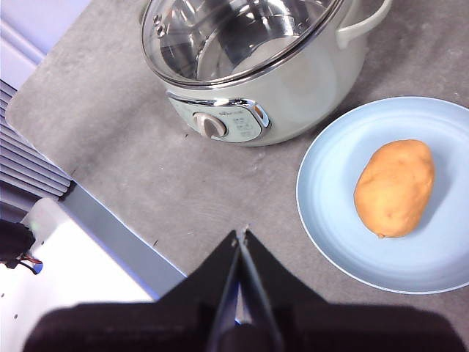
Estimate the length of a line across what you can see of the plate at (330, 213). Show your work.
Real size ≈ 19.9 cm
Edge pixels: (382, 99), (382, 290)
Apparent size = 290 − 99 = 191 px
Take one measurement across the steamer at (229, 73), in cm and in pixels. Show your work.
Real size ≈ 22.4 cm
Edge pixels: (154, 73), (358, 73)
Apparent size = 358 − 154 = 204 px
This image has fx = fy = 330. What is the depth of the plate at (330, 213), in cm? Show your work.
Distance from the camera = focal length × real size ÷ apparent size = 330 × 19.9 ÷ 191 = 34.4 cm
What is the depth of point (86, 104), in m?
0.61
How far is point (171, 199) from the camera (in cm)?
45.0
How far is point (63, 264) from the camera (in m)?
0.46
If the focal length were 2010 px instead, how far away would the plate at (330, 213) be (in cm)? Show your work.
Distance from the camera = focal length × real size ÷ apparent size = 2010 × 19.9 ÷ 191 = 209.4 cm
